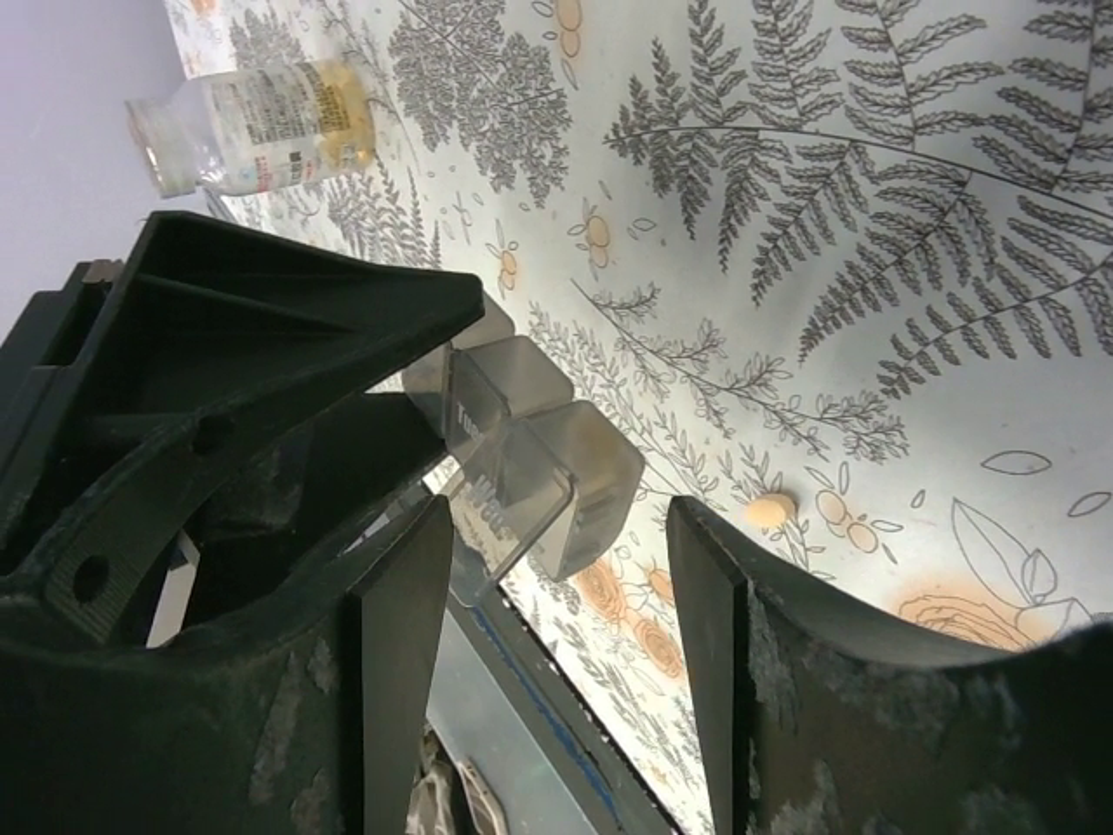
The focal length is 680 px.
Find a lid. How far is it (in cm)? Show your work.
Location: (160, 138)
Endpoints: (144, 154), (185, 135)
Size in the image = sqrt((185 - 144)**2 + (154 - 135)**2) = 45 px
True size ~ 1.8 cm
Depth = focal length * true size / size in the image = 680 * 1.8 / 45 = 27.2 cm
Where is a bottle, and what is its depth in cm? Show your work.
Location: (246, 131)
Endpoints: (141, 151), (368, 109)
Size in the image = sqrt((368 - 141)**2 + (151 - 109)**2) = 231 px
True size ~ 9.7 cm
Depth = focal length * true size / size in the image = 680 * 9.7 / 231 = 28.6 cm
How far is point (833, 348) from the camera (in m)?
0.156
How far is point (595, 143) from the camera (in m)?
0.196
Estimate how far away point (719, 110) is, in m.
0.156
